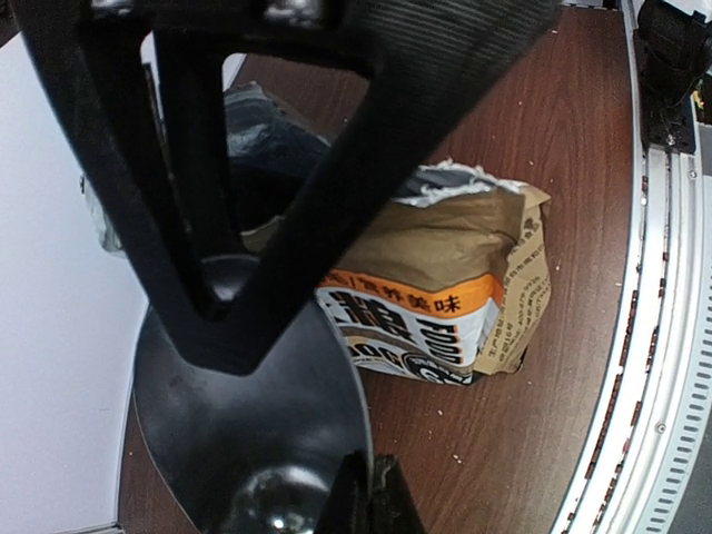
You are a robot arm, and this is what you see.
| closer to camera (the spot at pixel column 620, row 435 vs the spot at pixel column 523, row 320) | spot at pixel column 523, row 320 |
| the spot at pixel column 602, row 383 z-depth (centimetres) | 31.0 |
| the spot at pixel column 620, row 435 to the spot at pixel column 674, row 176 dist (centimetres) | 28.5 |
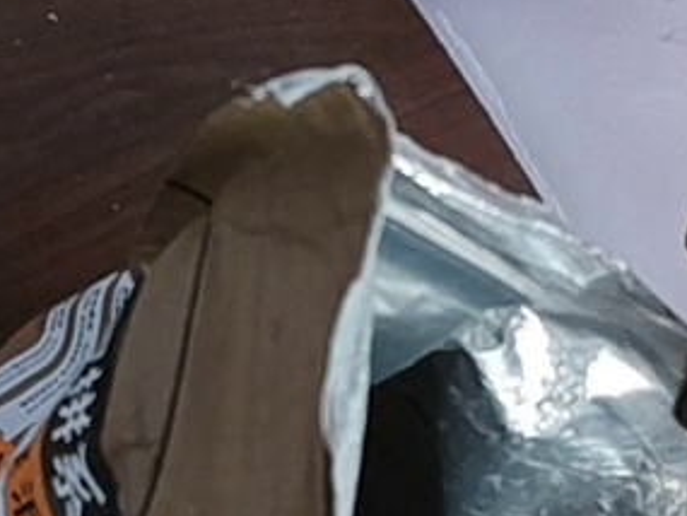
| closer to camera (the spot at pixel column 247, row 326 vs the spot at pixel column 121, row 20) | spot at pixel column 247, row 326 |
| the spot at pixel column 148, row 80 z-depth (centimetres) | 49.5 |
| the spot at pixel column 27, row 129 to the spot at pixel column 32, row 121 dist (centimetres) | 0.6 |
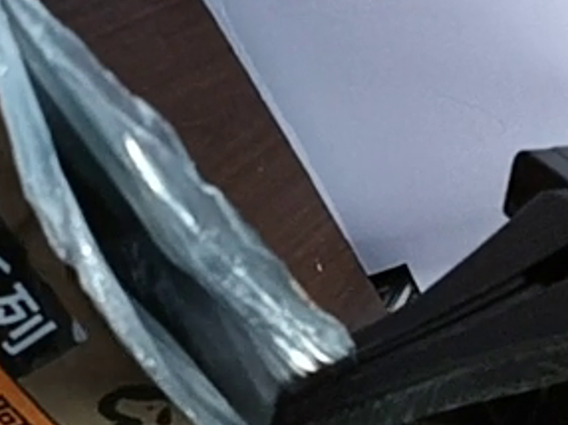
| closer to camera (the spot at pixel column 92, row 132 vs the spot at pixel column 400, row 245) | spot at pixel column 92, row 132 |
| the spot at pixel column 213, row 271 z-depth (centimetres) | 10.8 |
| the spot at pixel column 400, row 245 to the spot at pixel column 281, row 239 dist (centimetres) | 19.5 |
